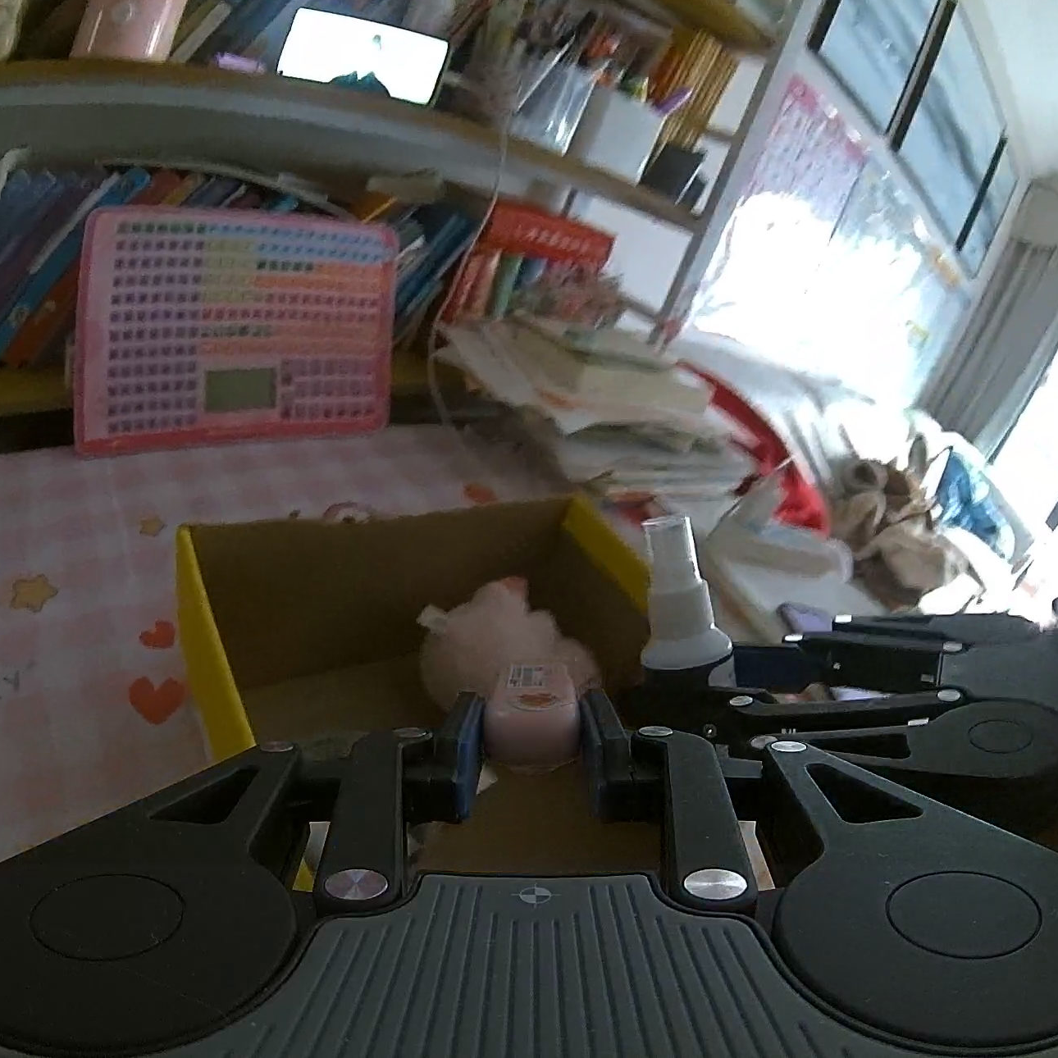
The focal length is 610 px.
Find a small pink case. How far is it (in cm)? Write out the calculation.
Pixel: (533, 713)
Edge pixels: (485, 715), (580, 715)
Size in the image = 580 - 485 = 95 px
True size ≈ 1.9 cm
Distance = focal length × true size / size in the image = 610 × 1.9 / 95 = 12.2 cm
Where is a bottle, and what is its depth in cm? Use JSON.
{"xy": [679, 616], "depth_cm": 19.9}
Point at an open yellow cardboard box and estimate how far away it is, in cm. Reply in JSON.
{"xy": [194, 616], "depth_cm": 21.9}
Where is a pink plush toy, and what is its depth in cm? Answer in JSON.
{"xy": [491, 640], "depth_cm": 32.4}
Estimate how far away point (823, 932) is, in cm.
4.8
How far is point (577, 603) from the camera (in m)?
0.39
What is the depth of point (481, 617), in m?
0.33
